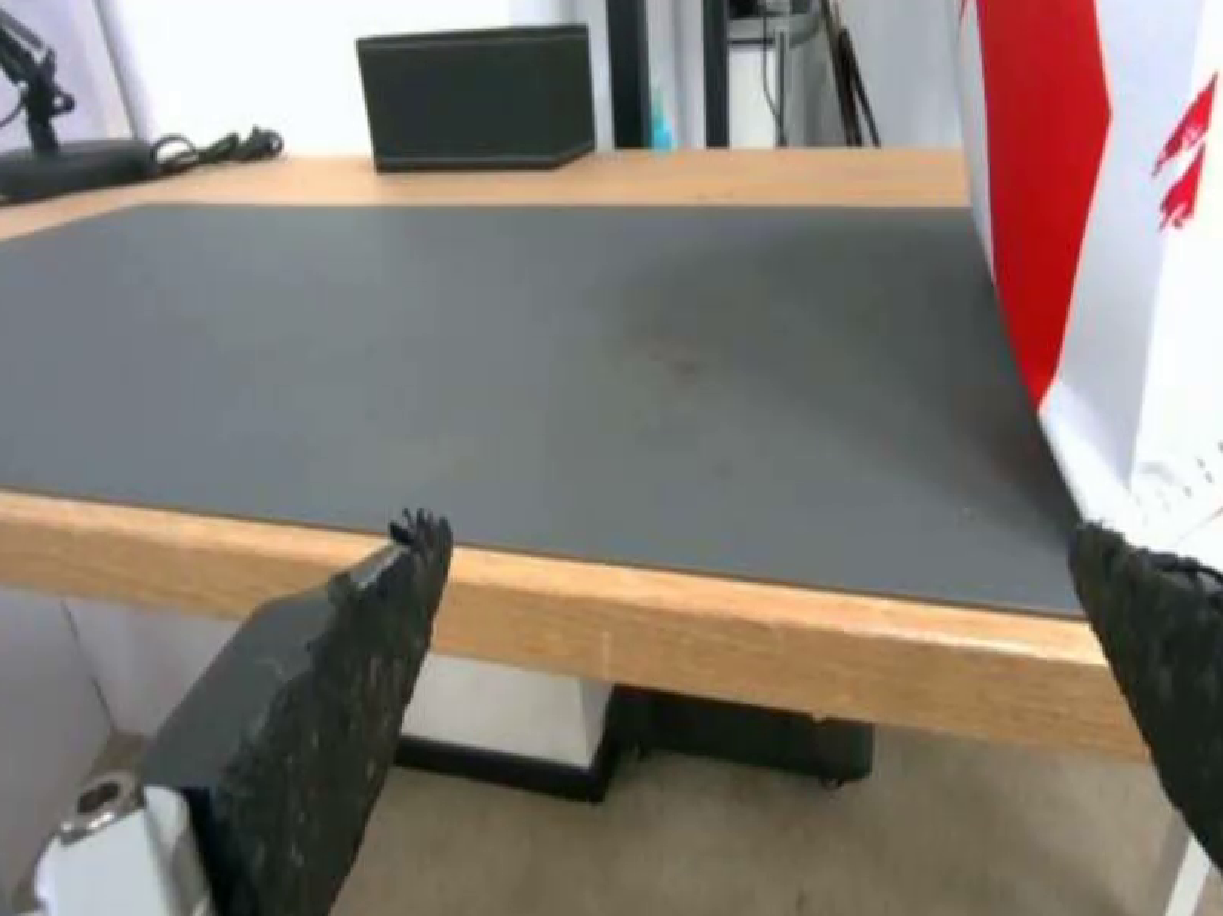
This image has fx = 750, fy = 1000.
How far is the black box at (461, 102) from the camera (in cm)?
74.7
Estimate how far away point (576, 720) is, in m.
1.180
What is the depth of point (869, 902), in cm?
105.8
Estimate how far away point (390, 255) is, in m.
0.505
